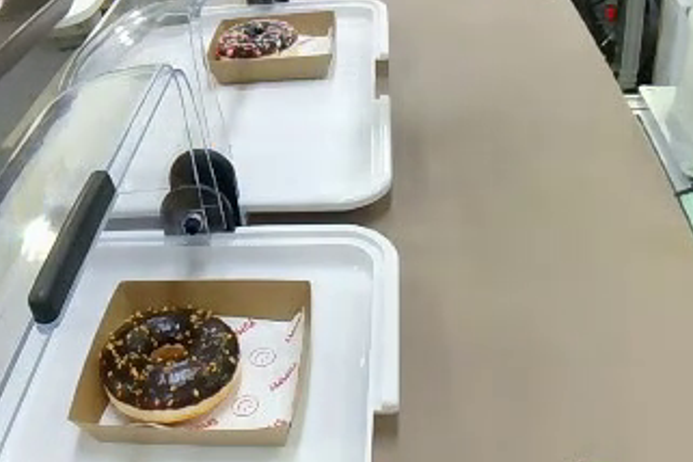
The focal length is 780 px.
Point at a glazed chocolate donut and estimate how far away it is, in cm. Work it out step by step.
Pixel: (167, 365)
Endpoints: (100, 365), (236, 365)
Apparent span = 236 − 100 = 136 px
Actual span ≈ 8.9 cm
Distance = focal length × actual span / apparent span = 780 × 8.9 / 136 = 51.0 cm
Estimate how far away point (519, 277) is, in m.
0.574
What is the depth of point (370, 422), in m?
0.457
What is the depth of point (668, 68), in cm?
213.6
